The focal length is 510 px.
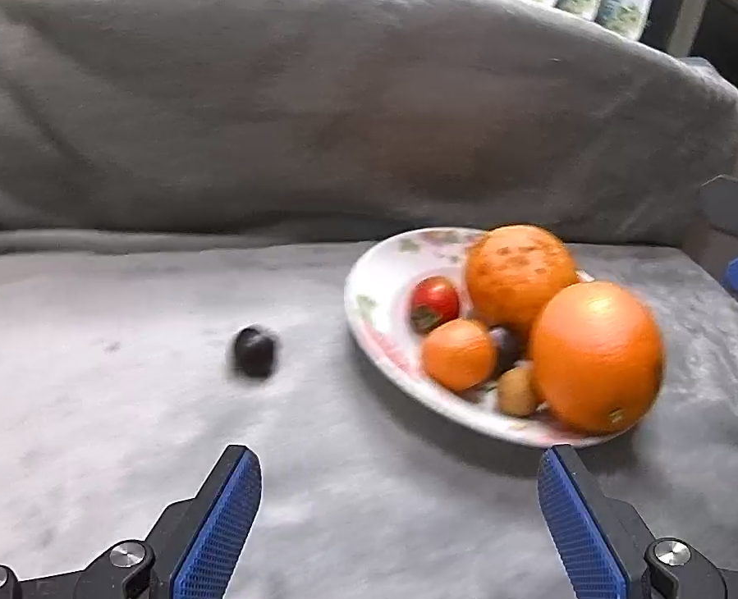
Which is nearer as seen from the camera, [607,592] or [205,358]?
[607,592]

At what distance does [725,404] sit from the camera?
0.273m

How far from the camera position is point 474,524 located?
0.194 meters

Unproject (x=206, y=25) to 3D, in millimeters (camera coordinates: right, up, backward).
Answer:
(-91, 152, -239)

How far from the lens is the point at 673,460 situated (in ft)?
0.768

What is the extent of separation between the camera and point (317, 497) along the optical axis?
196mm

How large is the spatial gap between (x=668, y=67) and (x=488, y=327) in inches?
11.70

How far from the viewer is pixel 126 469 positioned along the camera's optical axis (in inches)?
7.39

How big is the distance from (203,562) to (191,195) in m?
0.270

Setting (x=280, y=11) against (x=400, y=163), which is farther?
(x=400, y=163)

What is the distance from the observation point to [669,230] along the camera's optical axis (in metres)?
0.452

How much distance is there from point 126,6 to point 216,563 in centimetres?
27.0

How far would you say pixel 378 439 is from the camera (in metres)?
0.227

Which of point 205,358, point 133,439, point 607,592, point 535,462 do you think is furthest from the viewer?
point 205,358

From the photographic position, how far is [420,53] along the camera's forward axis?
28.6 cm

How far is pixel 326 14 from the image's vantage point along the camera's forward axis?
0.838ft

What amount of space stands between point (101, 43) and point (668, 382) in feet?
1.338

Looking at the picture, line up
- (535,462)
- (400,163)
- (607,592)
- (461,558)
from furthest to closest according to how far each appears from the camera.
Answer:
(400,163)
(535,462)
(461,558)
(607,592)

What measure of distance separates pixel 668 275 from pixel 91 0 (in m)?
0.502

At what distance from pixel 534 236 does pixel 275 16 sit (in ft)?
0.638

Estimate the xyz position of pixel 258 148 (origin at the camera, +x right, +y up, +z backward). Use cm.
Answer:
(-6.8, 9.2, -29.4)

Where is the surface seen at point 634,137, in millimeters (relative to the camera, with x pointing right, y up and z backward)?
(227, 143, -377)

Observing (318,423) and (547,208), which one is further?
(547,208)
